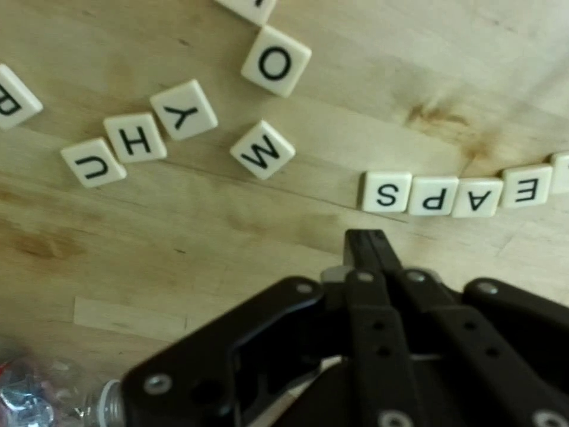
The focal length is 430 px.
Along the viewing direction, how far away is the surface at x=448, y=37?
It's about 147mm away.
At what distance from the camera does the surface at x=462, y=219 appear?
The surface at x=462, y=219 sits about 196mm away.
What's the distance from my viewpoint to the surface at x=392, y=117?
About 165mm from the camera.
Using depth, how far is the surface at x=392, y=117 from the surface at x=448, y=37?
Roughly 33mm.
How far into the scene is the surface at x=445, y=318, counting from the camera?
Maybe 99mm.
What depth does the camera see the surface at x=126, y=156 at?
Roughly 169mm from the viewpoint.
Find the distance between the surface at x=227, y=246 and the surface at x=126, y=156.
62mm or so.
